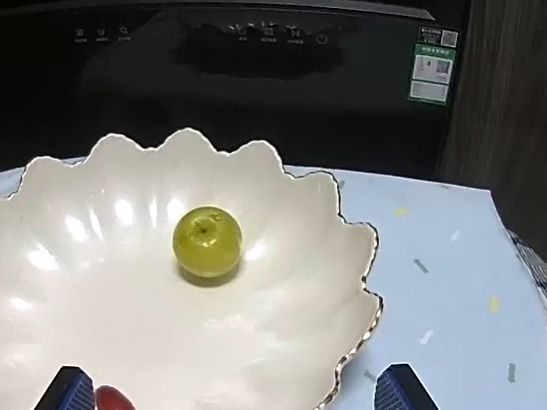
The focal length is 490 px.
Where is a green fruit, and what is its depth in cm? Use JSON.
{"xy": [207, 245], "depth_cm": 32.3}
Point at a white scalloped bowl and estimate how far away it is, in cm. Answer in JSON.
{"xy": [4, 283], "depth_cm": 32.3}
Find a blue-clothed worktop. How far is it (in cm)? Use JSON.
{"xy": [450, 299], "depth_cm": 33.0}
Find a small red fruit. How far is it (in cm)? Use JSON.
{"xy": [117, 408], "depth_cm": 25.2}
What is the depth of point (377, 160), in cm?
54.9
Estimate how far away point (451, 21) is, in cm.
42.5
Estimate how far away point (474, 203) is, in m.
0.41
